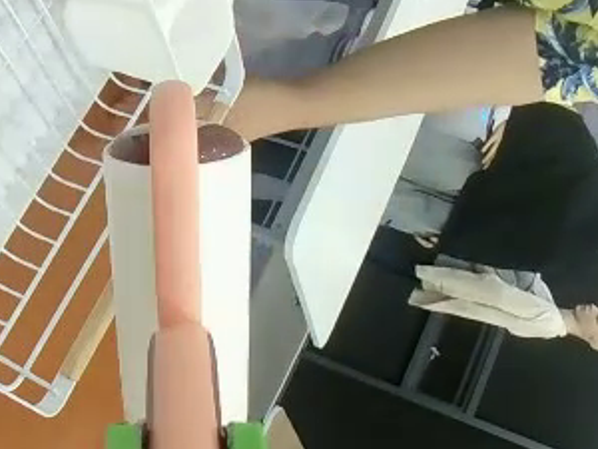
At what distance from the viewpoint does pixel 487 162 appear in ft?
7.00

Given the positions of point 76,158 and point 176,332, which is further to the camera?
point 76,158

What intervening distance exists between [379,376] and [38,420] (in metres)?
4.19

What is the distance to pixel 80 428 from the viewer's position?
764 millimetres

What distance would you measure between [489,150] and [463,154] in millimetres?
128

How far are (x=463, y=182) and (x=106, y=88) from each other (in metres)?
1.75

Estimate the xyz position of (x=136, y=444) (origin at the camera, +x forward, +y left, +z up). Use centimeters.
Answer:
(13.2, 3.1, -4.2)

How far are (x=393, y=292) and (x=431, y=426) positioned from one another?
3.104 ft

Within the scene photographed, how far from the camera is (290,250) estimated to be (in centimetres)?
126.8

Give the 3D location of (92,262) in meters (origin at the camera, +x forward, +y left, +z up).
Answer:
(0.674, 0.198, -0.036)

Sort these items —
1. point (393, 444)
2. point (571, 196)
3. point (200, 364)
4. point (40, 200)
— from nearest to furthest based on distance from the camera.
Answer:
point (200, 364)
point (40, 200)
point (571, 196)
point (393, 444)

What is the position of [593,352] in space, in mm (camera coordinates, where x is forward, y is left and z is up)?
(4644, -2038, -829)

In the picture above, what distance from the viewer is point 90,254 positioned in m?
0.67

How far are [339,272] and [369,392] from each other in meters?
3.23

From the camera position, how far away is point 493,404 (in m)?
4.56

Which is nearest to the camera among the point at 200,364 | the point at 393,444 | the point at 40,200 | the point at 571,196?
the point at 200,364

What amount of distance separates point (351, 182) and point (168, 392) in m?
1.35

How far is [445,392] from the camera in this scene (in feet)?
15.16

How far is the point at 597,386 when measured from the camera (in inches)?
178.80

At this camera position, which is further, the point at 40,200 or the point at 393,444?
the point at 393,444

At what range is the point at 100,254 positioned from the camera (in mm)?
691

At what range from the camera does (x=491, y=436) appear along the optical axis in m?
4.49

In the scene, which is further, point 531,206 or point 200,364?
point 531,206
